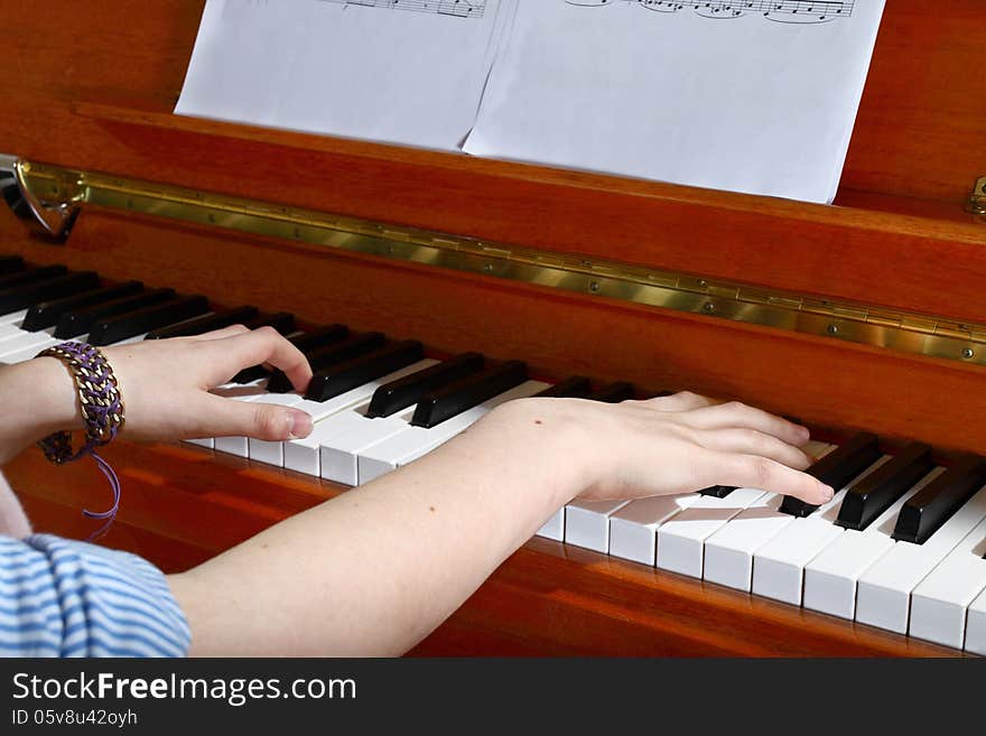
1. Whats the length of the bracelet @ [92, 413]
(Unit: cm) Return JSON.
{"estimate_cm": 9.8}
2. Is the bracelet @ [92, 413] nearer the camera than the black piano key @ [147, 319], or is it the reverse? Return JSON.
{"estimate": "bracelet"}
